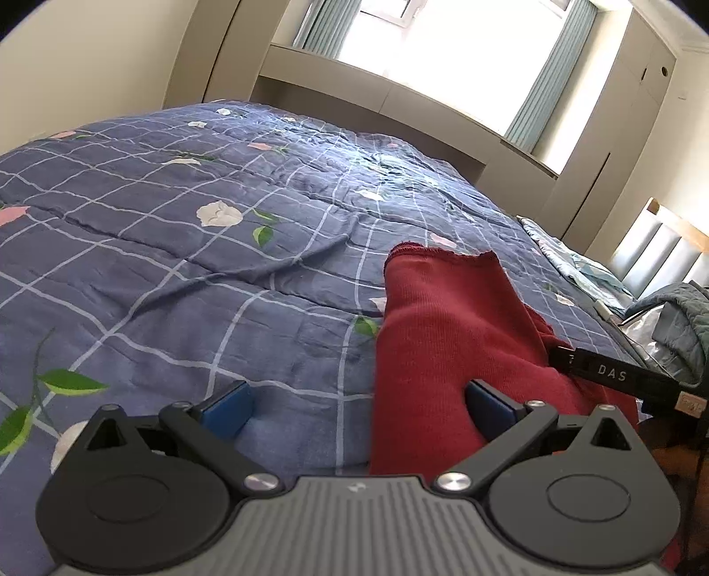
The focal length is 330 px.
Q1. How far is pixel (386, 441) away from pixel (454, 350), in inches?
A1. Close to 2.2 inches.

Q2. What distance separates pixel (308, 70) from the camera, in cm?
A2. 139.5 centimeters, roughly.

